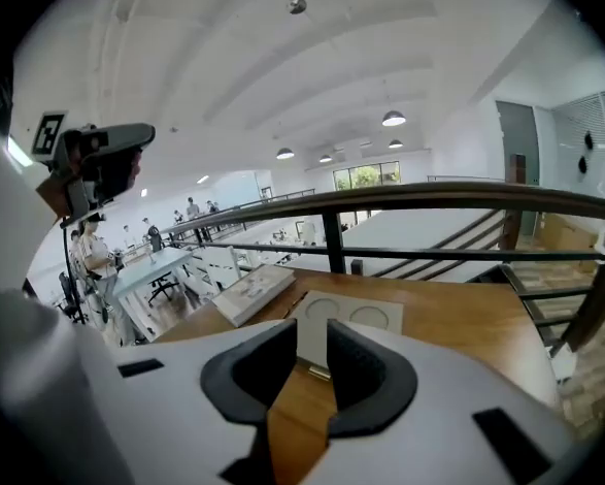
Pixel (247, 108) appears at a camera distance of 139.9 in.
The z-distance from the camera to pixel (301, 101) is 141.8 in.
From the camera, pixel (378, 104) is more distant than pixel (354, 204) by 126.6 in.
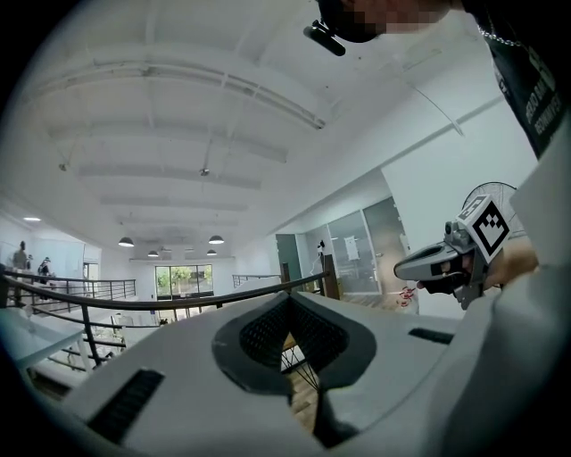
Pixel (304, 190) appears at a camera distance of 102.7 in.
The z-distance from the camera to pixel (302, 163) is 104.7 in.
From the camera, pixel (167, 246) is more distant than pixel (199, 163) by 90.5 in.
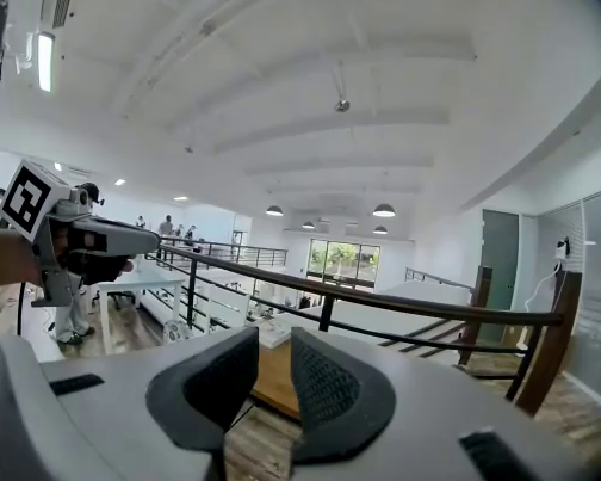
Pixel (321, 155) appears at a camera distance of 190.9 in.
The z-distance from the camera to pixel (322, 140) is 160.3 in.
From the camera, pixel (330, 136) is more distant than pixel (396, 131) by 23.7 in.
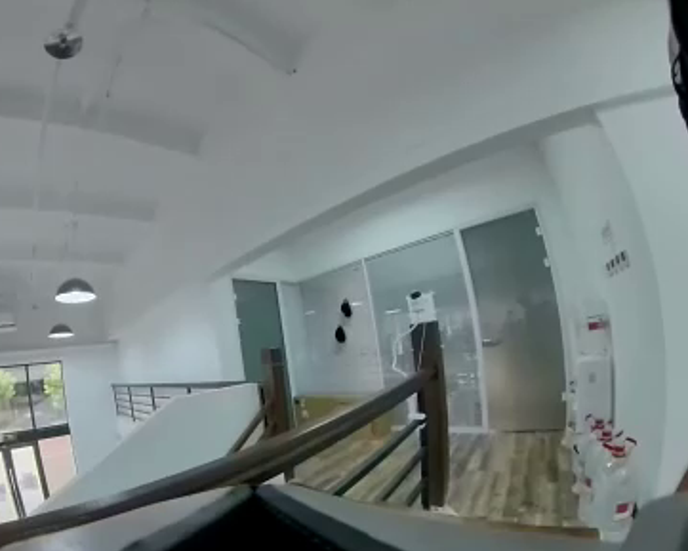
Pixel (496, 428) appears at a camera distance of 127.5 in.
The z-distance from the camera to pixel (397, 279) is 164.2 in.
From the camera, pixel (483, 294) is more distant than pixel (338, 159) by 55.0 in.
